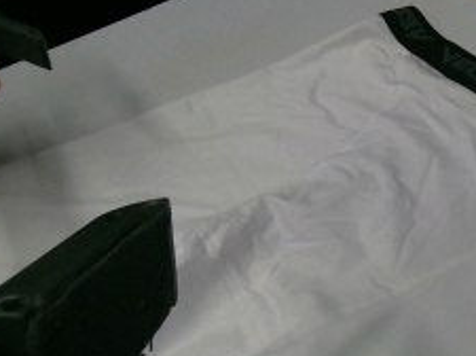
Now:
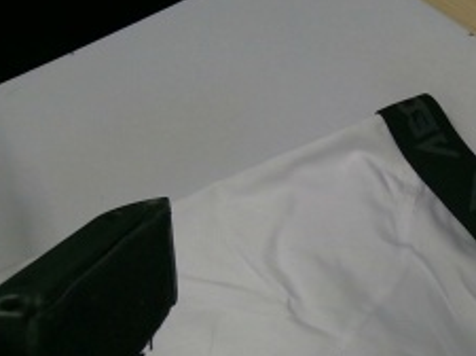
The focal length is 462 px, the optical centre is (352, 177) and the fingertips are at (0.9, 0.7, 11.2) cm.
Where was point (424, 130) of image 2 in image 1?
[410, 25]
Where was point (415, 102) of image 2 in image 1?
[404, 9]
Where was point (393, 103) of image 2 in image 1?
[389, 10]
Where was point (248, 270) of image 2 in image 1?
[298, 107]
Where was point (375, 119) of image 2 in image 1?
[377, 18]
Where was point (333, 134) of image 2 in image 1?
[350, 27]
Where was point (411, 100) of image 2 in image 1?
[401, 8]
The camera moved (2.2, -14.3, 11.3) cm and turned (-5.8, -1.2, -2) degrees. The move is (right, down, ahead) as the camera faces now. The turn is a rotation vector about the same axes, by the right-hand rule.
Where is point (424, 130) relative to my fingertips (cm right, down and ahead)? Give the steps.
Match in image 1: (410, 25)
Lens distortion: small
With the camera's turn undone = (410, 25) rotated by (5.8, 1.2, 2) degrees = (429, -27)
Shift in y = -27 - 130 = -157 px
Pixels from centre = -27 - 177 = -204 px
Depth = (focal length · move down - pixels from centre · move ahead) / shift = (462 · (-14.3) - (-204) · 11.3) / (-157) = (-6606.6 - (-2305.2)) / (-157) = -4301.4 / (-157) = 27.4 cm
Right of the camera = (x - centre x) · depth / focal length = (424 - 352) · 27.4 / 462 = 4.3 cm
Down from the camera = (y - centre y) · depth / focal length = (130 - 177) · 27.4 / 462 = -2.8 cm
From the fingertips = (right, down, depth) - fingertips = (4.3, -2.8, 27.4) - (0.9, 0.7, 11.2) = (3.4, -3.5, 16.2) cm
If I closed now, would that point be between the fingertips? no
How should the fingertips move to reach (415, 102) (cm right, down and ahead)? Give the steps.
Match in image 1: (404, 9)
Lens distortion: small
With the camera's turn undone = (404, 9) rotated by (5.8, 1.2, 2) degrees = (423, -45)
Shift in y = -45 - 102 = -147 px
Pixels from centre = -45 - 177 = -222 px
Depth = (focal length · move down - pixels from centre · move ahead) / shift = (462 · (-14.3) - (-222) · 11.3) / (-147) = (-6606.6 - (-2508.6)) / (-147) = -4098 / (-147) = 27.9 cm
Right of the camera = (x - centre x) · depth / focal length = (415 - 352) · 27.9 / 462 = 3.8 cm
Down from the camera = (y - centre y) · depth / focal length = (102 - 177) · 27.9 / 462 = -4.5 cm
From the fingertips = (right, down, depth) - fingertips = (3.8, -4.5, 27.9) - (0.9, 0.7, 11.2) = (2.9, -5.2, 16.7) cm
If I closed now, would that point be between the fingertips? no
